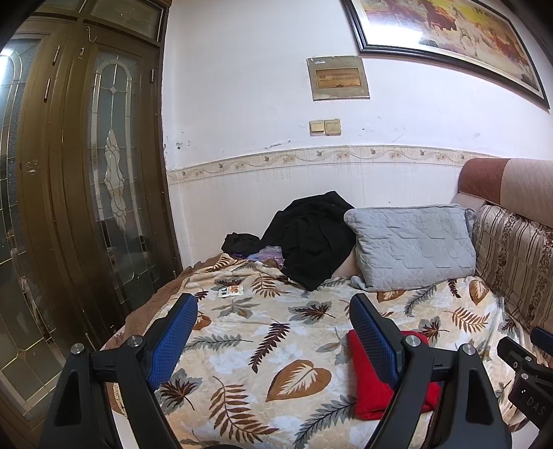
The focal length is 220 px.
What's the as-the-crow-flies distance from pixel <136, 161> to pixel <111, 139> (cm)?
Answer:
It comes to 22.4 centimetres.
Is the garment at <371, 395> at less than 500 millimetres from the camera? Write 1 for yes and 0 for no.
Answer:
1
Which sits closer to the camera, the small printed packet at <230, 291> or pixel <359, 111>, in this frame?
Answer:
The small printed packet at <230, 291> is closer.
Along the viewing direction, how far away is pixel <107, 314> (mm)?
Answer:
Estimated at 799 millimetres.
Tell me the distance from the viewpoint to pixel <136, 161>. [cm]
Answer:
About 106.8 centimetres from the camera.
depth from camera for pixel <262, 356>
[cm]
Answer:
Estimated at 49.4 centimetres.
